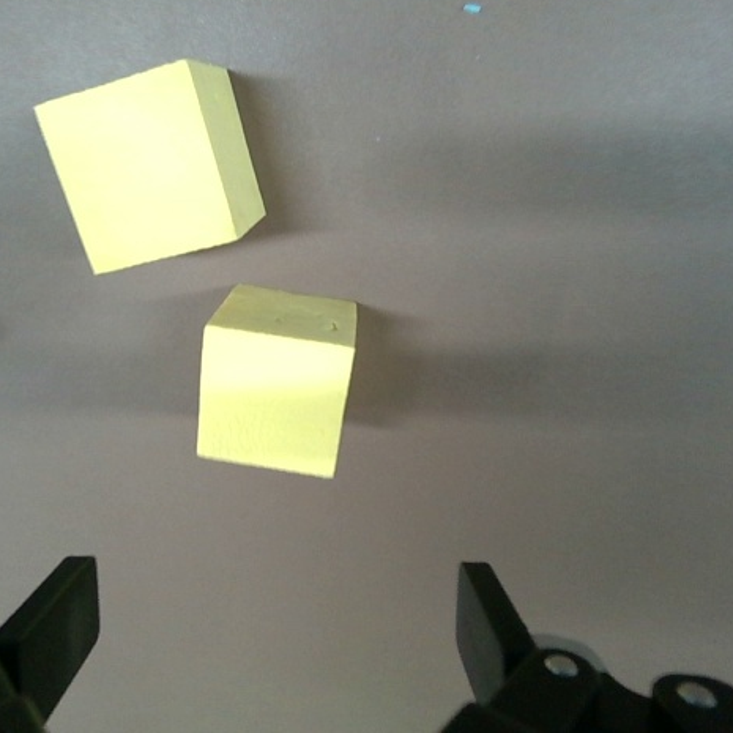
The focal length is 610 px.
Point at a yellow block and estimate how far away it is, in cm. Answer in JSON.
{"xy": [148, 153], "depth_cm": 21.8}
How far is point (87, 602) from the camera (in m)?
0.145
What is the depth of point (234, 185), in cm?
23.6
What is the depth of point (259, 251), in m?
0.288
